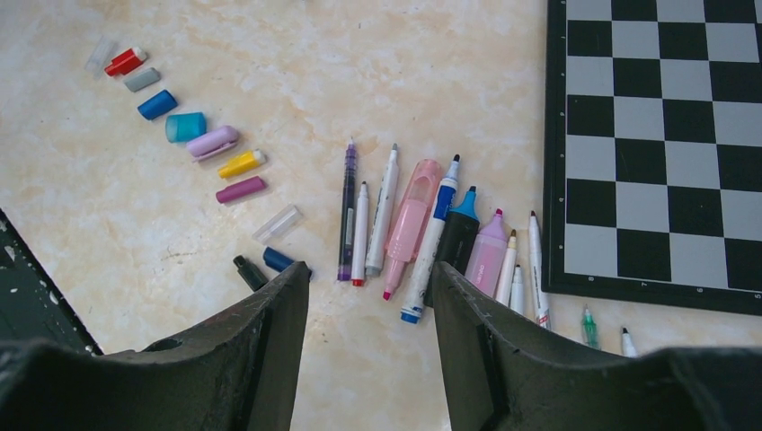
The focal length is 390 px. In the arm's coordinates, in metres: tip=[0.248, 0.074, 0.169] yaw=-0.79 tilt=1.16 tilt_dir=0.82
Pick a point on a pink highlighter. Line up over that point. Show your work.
Pink highlighter: at (405, 237)
Going straight down, the gripper lands at: (393, 303)
Gap right in the image ≈ 0.011 m
Gap up in the image ≈ 0.050 m
Image right, in the arm's axes = (cos(yaw), sin(yaw)) = (cos(-0.79), sin(-0.79)) = (0.704, -0.710)
Image up, in the arm's axes = (-sin(yaw), cos(yaw)) = (0.710, 0.704)
Move = gap right · image right + gap up · image up = 0.011 · (0.704, -0.710) + 0.050 · (0.710, 0.704) = (0.043, 0.027) m
New position = tip + move = (0.248, 0.074) + (0.043, 0.027) = (0.291, 0.101) m
Distance to move = √(0.043² + 0.027²) = 0.051 m
Already lined up (within 0.02 m)? 0.051 ≥ 0.02, so no
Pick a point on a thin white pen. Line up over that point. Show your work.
Thin white pen: at (382, 220)
Going straight down, the gripper lands at: (393, 303)
Gap right in the image ≈ -0.007 m
Gap up in the image ≈ 0.064 m
Image right, in the arm's axes = (cos(yaw), sin(yaw)) = (cos(-0.79), sin(-0.79)) = (0.704, -0.710)
Image up, in the arm's axes = (-sin(yaw), cos(yaw)) = (0.710, 0.704)
Move = gap right · image right + gap up · image up = -0.007 · (0.704, -0.710) + 0.064 · (0.710, 0.704) = (0.041, 0.050) m
New position = tip + move = (0.248, 0.074) + (0.041, 0.050) = (0.289, 0.124) m
Distance to move = √(0.041² + 0.050²) = 0.065 m
Already lined up (within 0.02 m)? 0.065 ≥ 0.02, so no
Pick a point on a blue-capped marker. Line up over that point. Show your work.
Blue-capped marker: at (448, 184)
Going straight down, the gripper lands at: (393, 303)
Gap right in the image ≈ 0.046 m
Gap up in the image ≈ 0.091 m
Image right, in the arm's axes = (cos(yaw), sin(yaw)) = (cos(-0.79), sin(-0.79)) = (0.704, -0.710)
Image up, in the arm's axes = (-sin(yaw), cos(yaw)) = (0.710, 0.704)
Move = gap right · image right + gap up · image up = 0.046 · (0.704, -0.710) + 0.091 · (0.710, 0.704) = (0.097, 0.031) m
New position = tip + move = (0.248, 0.074) + (0.097, 0.031) = (0.345, 0.105) m
Distance to move = √(0.097² + 0.031²) = 0.102 m
Already lined up (within 0.02 m)? 0.102 ≥ 0.02, so no
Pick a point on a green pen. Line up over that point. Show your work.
Green pen: at (589, 323)
Going straight down, the gripper lands at: (393, 303)
Gap right in the image ≈ 0.142 m
Gap up in the image ≈ -0.016 m
Image right, in the arm's axes = (cos(yaw), sin(yaw)) = (cos(-0.79), sin(-0.79)) = (0.704, -0.710)
Image up, in the arm's axes = (-sin(yaw), cos(yaw)) = (0.710, 0.704)
Move = gap right · image right + gap up · image up = 0.142 · (0.704, -0.710) + (-0.016) · (0.710, 0.704) = (0.089, -0.112) m
New position = tip + move = (0.248, 0.074) + (0.089, -0.112) = (0.337, -0.038) m
Distance to move = √(0.089² + (-0.112)²) = 0.143 m
Already lined up (within 0.02 m)? 0.143 ≥ 0.02, so no
